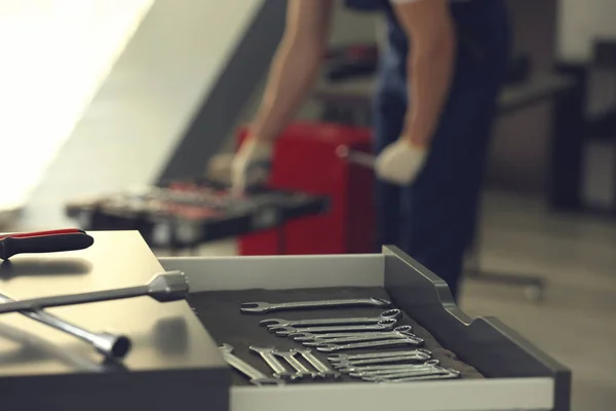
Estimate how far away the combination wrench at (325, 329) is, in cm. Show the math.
Edges: (271, 331), (393, 327)
Physical span parallel to the image plane ≈ 17.1 cm
Span in the image = √((393 − 271)² + (331 − 327)²) = 122 px
Focal length ≈ 1780 px
Distance from the camera = focal length × physical span / span in the image = 1780 × 17.1 / 122 = 249.5 cm
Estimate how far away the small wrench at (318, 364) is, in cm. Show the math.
Edges: (298, 348), (334, 377)
Physical span parallel to the image plane ≈ 6.1 cm
Span in the image = √((334 − 298)² + (377 − 348)²) = 46 px
Distance from the camera = focal length × physical span / span in the image = 1780 × 6.1 / 46 = 236.0 cm
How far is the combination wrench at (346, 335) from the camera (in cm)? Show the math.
Edges: (293, 339), (411, 330)
Physical span parallel to the image plane ≈ 16.4 cm
Span in the image = √((411 − 293)² + (339 − 330)²) = 118 px
Distance from the camera = focal length × physical span / span in the image = 1780 × 16.4 / 118 = 247.4 cm
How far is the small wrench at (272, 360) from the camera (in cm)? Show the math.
Edges: (249, 346), (295, 375)
Physical span parallel to the image plane ≈ 7.0 cm
Span in the image = √((295 − 249)² + (375 − 346)²) = 54 px
Distance from the camera = focal length × physical span / span in the image = 1780 × 7.0 / 54 = 230.7 cm
